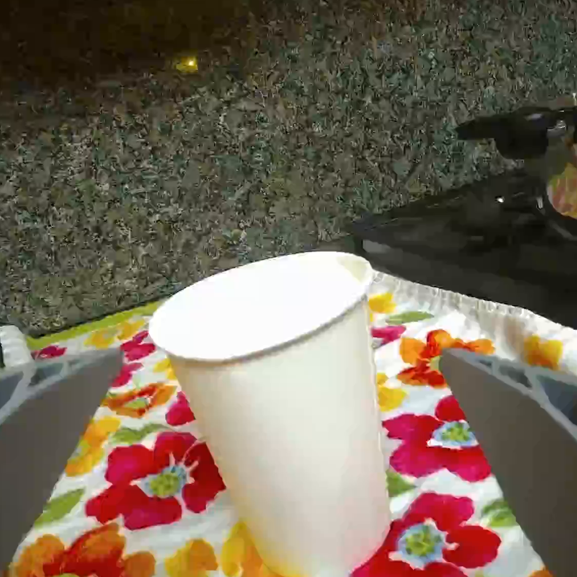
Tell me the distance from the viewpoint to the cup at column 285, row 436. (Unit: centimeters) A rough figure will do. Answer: 15
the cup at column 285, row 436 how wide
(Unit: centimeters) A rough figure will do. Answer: 6
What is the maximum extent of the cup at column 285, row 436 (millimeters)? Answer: 124
